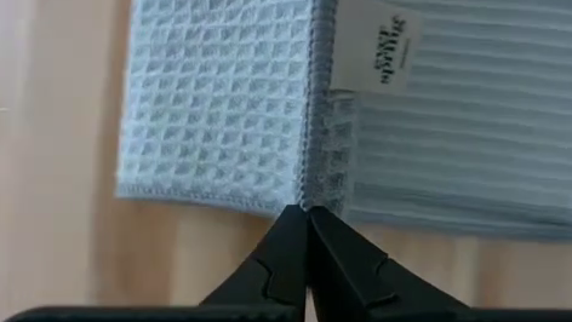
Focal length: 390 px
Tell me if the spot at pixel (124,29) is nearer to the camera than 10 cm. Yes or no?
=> No
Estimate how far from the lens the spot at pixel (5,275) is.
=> Approximately 19.0 cm.
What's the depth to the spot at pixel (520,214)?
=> 17.0 cm.
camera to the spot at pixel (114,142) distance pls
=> I'd estimate 19.1 cm.
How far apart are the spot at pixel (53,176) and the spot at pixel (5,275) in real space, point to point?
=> They're about 5.6 cm apart.
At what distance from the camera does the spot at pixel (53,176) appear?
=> 19.2 cm, roughly.
